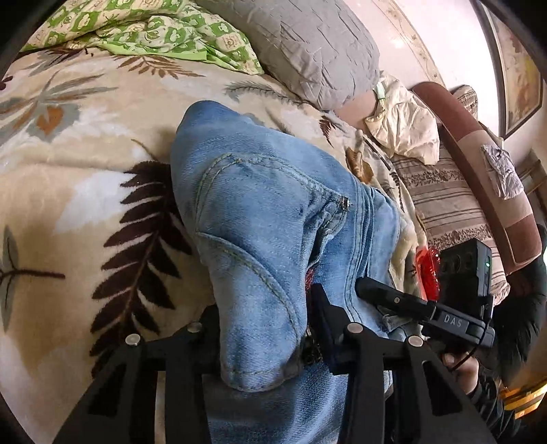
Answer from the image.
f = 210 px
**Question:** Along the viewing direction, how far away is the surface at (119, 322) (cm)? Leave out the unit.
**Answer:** 8.2

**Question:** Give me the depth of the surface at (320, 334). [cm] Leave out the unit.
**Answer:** 8.2

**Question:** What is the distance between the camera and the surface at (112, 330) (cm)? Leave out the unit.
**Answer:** 7.7

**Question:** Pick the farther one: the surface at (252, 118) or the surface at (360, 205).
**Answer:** surface at (252, 118)

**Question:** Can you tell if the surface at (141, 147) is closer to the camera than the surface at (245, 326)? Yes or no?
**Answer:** No

